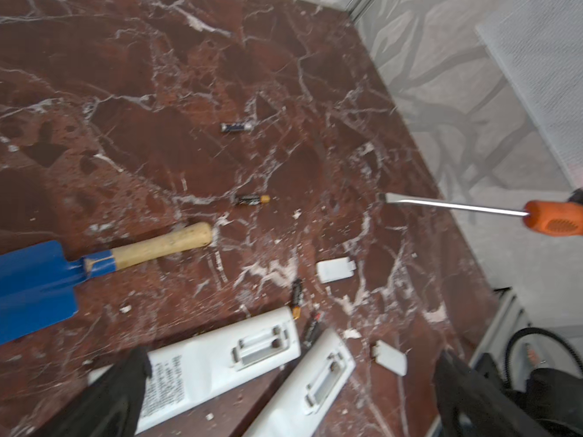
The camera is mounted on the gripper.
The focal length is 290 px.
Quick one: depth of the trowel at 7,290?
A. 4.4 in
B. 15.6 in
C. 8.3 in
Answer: C
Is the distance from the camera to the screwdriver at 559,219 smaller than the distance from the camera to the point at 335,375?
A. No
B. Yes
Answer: B
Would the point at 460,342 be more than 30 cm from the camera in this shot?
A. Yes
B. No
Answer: A
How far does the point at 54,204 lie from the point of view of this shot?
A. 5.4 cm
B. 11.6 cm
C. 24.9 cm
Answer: C
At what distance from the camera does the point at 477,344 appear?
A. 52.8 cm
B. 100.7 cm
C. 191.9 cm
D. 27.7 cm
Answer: A
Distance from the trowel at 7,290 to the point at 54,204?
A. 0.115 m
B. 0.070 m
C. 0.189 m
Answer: B
